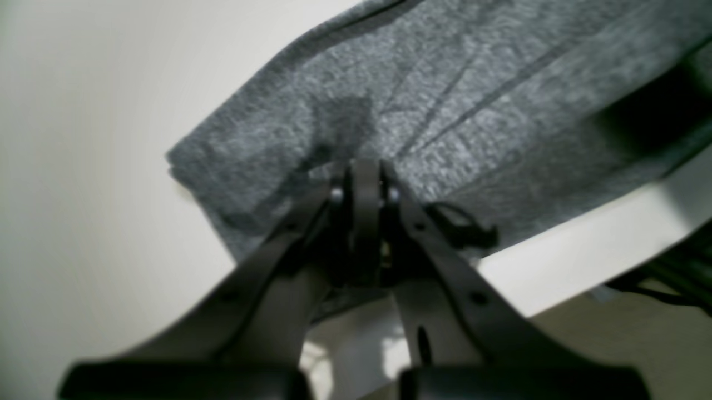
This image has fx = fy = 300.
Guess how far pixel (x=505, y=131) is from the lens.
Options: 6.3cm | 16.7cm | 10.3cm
16.7cm
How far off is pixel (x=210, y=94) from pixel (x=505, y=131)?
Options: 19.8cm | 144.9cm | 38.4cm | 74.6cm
19.8cm
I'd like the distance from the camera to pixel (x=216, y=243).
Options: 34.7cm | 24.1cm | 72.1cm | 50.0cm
24.1cm
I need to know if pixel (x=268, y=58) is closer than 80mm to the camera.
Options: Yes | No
No
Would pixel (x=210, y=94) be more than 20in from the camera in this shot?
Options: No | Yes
No
